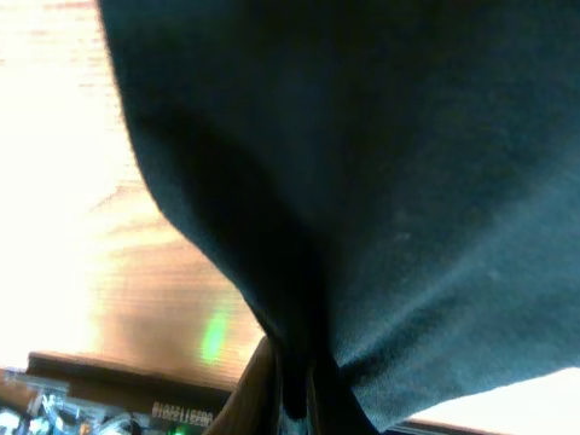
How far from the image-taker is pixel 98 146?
0.120 m

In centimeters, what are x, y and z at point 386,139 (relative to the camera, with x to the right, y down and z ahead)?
(2.3, -1.8, 9.2)

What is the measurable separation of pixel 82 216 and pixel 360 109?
116 millimetres

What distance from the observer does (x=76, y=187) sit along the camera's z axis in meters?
0.138

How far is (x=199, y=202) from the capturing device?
4.65 inches

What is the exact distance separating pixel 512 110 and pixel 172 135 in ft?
0.277

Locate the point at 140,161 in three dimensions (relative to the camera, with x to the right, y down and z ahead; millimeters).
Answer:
(-45, -17, 120)

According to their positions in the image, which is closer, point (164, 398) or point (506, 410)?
point (506, 410)

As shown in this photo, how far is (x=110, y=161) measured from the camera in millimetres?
124

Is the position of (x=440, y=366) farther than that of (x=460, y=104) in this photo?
Yes

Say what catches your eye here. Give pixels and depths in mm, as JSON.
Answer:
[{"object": "small green glint", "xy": [214, 338], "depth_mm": 217}]

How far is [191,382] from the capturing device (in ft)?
0.946

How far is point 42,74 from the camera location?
0.104 metres

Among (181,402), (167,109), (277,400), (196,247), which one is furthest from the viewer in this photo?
(181,402)

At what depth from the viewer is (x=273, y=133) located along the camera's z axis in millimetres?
98

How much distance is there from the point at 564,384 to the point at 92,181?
0.702 ft

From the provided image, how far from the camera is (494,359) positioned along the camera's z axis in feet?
0.477
